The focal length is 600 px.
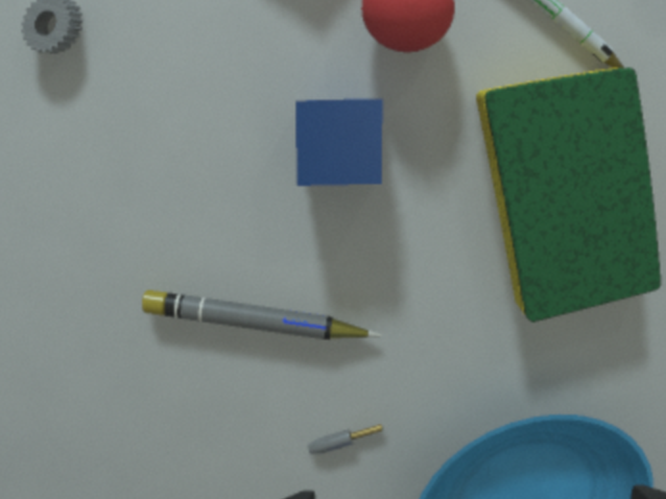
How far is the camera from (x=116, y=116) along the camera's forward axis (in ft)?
0.924

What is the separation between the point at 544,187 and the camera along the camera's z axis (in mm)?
256

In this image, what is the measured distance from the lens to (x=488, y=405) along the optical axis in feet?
1.028

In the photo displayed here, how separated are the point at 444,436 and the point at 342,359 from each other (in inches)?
2.90

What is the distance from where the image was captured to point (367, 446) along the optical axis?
0.322 metres

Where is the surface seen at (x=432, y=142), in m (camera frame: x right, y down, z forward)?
(0.046, -0.051, 0.280)

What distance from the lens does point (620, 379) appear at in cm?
30.7

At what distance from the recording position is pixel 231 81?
0.276m

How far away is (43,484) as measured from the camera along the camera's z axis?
339 mm

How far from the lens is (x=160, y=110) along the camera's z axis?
0.281 m

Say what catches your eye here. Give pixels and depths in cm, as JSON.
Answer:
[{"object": "ball", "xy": [407, 8], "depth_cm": 22.8}, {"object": "block", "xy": [338, 142], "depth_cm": 24.7}, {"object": "pen", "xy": [547, 4], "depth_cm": 25.2}, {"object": "marker", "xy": [250, 315], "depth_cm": 29.3}, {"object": "plug", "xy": [340, 440], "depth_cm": 31.2}, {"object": "sponge", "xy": [572, 190], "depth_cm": 25.6}]

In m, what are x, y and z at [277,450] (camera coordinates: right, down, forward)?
(-0.033, 0.111, 0.324)
